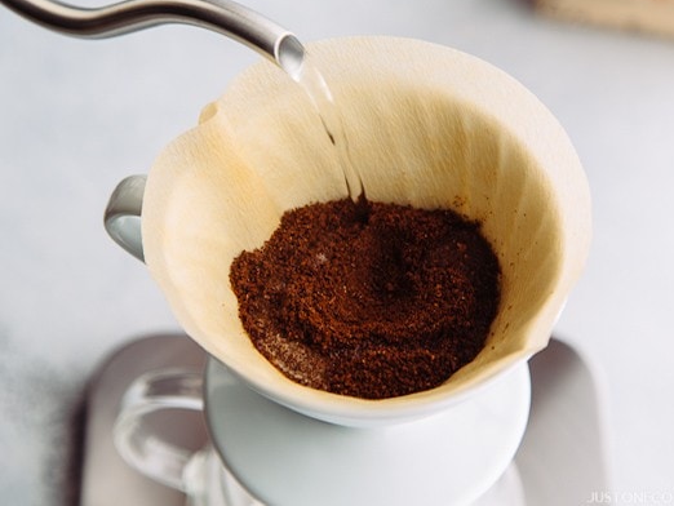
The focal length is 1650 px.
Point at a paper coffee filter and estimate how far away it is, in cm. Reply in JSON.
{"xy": [398, 161], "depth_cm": 49.2}
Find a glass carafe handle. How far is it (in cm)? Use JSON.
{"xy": [145, 430], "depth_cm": 52.9}
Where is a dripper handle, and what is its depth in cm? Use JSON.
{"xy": [127, 214], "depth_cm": 45.3}
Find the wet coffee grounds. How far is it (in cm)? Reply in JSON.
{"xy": [369, 297], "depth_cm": 46.9}
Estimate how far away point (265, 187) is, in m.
0.486
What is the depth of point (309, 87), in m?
0.474
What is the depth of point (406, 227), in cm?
48.4
